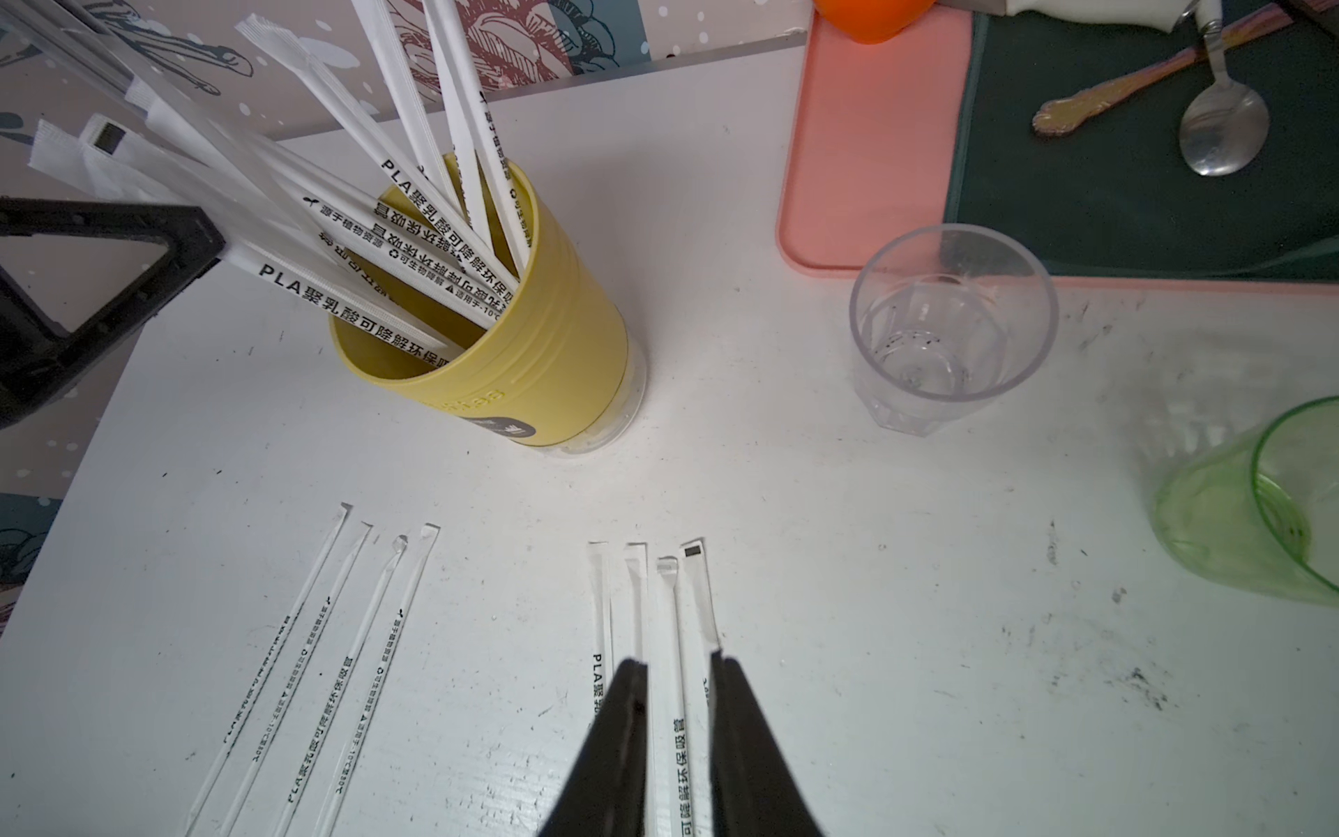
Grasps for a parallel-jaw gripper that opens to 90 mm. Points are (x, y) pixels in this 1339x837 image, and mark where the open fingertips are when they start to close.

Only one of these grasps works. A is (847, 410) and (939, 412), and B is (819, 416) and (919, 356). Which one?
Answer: B

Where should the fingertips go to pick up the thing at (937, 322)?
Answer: [[835, 376], [1038, 391]]

